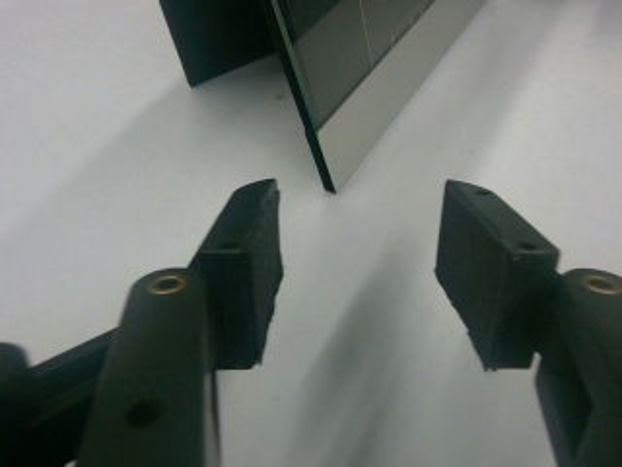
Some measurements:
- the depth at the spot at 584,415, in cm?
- I'd say 6 cm.
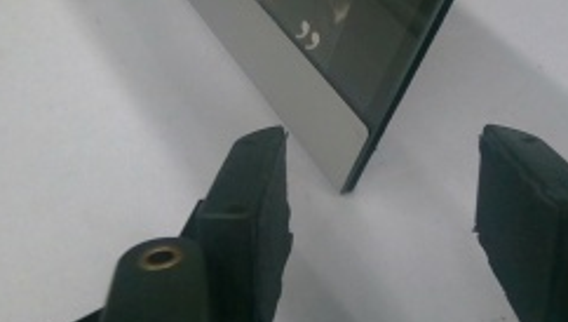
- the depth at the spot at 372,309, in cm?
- I'd say 14 cm.
